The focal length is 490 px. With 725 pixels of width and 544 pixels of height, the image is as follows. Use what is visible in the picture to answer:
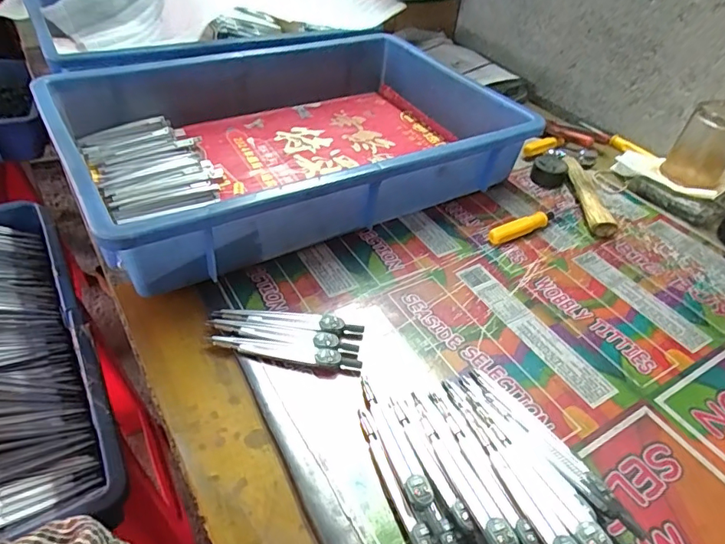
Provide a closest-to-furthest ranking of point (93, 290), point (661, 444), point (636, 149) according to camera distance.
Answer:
point (661, 444) < point (636, 149) < point (93, 290)

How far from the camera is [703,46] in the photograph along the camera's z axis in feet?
1.752

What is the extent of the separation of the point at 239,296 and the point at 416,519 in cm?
21.0

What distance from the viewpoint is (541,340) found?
39.2 cm

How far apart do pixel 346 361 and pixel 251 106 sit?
15.51 inches

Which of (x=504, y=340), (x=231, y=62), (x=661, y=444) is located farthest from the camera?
(x=231, y=62)

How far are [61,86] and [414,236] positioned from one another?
1.278ft

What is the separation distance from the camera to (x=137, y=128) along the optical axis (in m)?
0.544

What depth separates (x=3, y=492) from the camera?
38.2cm

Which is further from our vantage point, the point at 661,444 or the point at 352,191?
the point at 352,191

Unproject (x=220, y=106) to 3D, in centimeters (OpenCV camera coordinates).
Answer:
(-16.9, -19.8, 58.8)

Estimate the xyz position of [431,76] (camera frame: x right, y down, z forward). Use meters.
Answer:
(0.086, -0.242, 0.610)

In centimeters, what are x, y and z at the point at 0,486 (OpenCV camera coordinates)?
(-28.1, 16.6, 38.3)

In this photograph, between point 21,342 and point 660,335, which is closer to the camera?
point 660,335

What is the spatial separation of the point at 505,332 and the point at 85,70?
481 mm

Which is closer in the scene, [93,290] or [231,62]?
[231,62]

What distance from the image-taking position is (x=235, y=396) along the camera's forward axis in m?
0.332

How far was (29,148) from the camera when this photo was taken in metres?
0.794

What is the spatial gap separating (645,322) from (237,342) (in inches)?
13.21

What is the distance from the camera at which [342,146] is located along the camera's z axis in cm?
58.1

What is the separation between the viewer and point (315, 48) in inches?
24.25

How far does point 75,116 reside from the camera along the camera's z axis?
20.53 inches

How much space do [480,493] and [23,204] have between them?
24.86 inches
